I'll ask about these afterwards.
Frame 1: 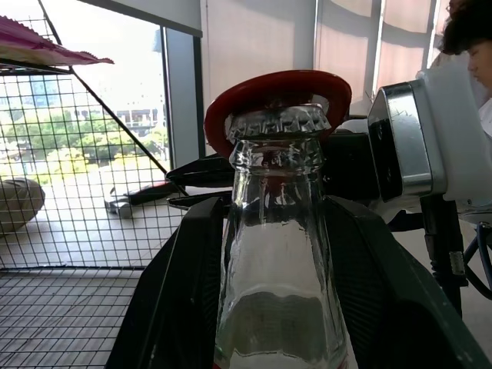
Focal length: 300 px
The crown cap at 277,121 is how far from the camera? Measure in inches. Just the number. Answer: 3.4
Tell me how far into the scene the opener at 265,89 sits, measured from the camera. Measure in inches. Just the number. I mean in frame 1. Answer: 3.3
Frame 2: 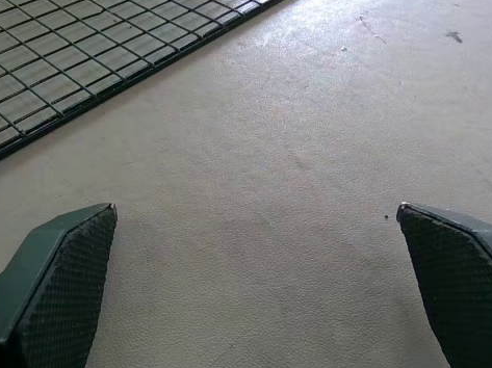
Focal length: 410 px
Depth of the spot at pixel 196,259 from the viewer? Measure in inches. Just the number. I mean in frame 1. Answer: 2.6
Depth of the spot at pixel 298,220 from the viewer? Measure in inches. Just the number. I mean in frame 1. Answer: 3.6
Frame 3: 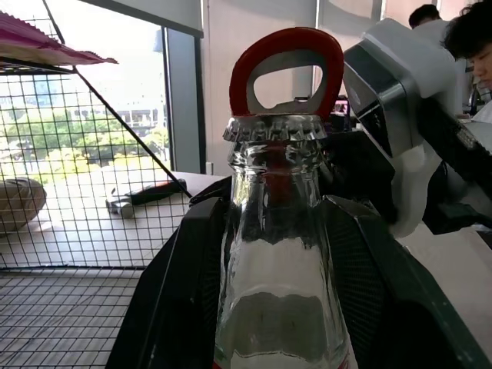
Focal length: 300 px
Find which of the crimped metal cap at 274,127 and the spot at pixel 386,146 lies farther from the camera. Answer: spot at pixel 386,146
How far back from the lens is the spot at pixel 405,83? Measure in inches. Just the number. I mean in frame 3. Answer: 4.6
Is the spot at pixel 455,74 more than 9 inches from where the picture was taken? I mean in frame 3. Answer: Nope.
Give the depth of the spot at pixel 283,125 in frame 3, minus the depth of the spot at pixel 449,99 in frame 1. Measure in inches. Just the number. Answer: -0.9
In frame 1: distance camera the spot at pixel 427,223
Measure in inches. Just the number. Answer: 5.2
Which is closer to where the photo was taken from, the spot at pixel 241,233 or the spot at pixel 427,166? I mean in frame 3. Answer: spot at pixel 241,233
